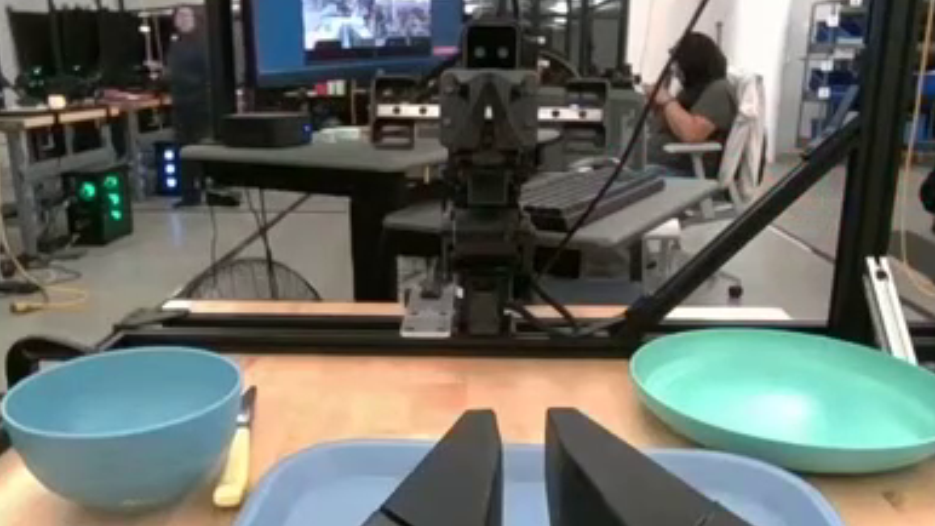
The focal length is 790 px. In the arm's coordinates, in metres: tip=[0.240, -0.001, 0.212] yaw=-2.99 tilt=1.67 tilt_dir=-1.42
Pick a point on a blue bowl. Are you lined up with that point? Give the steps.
Blue bowl: pixel (98, 449)
Where the gripper would land if lowered vertically: below the image
Offset right in the image ≈ -0.211 m
Offset up in the image ≈ 0.320 m
Image right, in the arm's axes = (cos(yaw), sin(yaw)) = (cos(-2.99), sin(-2.99)) = (-0.989, -0.151)
Image up, in the arm's axes = (-sin(yaw), cos(yaw)) = (0.151, -0.989)
Move = offset right × image right + offset up × image up = -0.211 × (-0.989, -0.151) + 0.320 × (0.151, -0.989) = (0.257, -0.285) m
New position = tip + move = (0.240, -0.001) + (0.257, -0.285) = (0.497, -0.286) m
Length of the move = √(0.257² + (-0.285)²) = 0.384 m
Lined up (within 0.02 m)? 0.384 ≥ 0.02, so no
